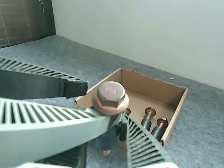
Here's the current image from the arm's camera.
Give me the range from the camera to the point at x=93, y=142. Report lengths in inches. Depth: 10.4in.
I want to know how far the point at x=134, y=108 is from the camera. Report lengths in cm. Estimated at 33.9cm.
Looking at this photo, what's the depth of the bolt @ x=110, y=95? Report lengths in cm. Depth: 9.0cm.
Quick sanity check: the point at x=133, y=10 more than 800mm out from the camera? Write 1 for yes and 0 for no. 0
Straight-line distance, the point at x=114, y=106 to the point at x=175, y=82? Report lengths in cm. It's about 38.1cm.
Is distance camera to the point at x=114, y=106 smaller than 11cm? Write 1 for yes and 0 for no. 1
